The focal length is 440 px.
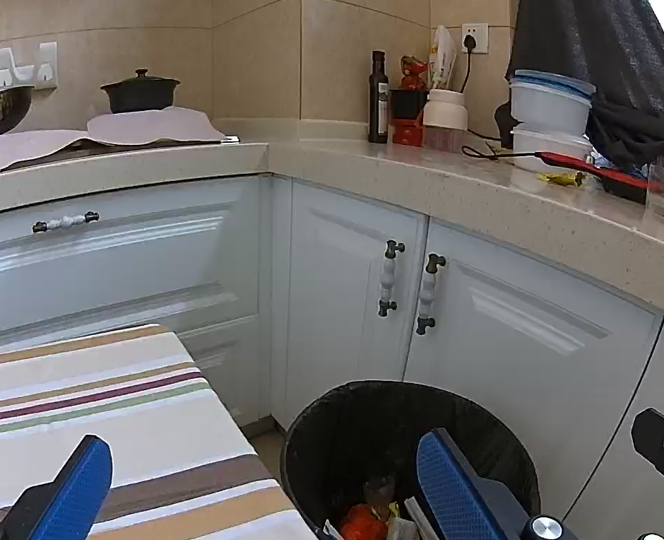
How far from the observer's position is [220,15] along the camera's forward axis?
1.147 meters

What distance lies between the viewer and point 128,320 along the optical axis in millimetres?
774

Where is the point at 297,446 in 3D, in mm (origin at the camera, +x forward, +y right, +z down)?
(422, -33, 182)

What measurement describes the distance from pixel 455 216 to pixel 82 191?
1.910ft

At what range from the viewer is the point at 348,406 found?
1.632ft

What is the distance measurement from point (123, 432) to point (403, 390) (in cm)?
33.6

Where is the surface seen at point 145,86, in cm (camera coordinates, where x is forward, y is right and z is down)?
(88.5, -41.3, -44.4)

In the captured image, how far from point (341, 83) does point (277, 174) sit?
338 millimetres

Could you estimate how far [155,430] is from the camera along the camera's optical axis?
0.309m

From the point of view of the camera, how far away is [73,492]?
0.075m

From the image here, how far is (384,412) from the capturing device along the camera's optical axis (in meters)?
0.518

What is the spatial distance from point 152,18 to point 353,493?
1.333 m

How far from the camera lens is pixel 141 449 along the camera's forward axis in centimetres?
28.6

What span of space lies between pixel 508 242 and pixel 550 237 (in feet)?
0.190

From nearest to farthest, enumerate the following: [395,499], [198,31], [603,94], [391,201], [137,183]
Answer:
1. [395,499]
2. [391,201]
3. [137,183]
4. [603,94]
5. [198,31]

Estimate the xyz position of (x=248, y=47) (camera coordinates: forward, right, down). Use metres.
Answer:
(1.064, -0.204, -0.618)

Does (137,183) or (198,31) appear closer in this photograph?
(137,183)

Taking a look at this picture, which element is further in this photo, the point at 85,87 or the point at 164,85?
the point at 85,87

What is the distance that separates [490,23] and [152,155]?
3.003 ft

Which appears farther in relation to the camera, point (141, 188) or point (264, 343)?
point (264, 343)

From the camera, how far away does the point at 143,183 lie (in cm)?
70.2

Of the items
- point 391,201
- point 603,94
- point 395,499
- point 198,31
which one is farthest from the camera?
point 198,31

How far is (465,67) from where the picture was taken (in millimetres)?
1064
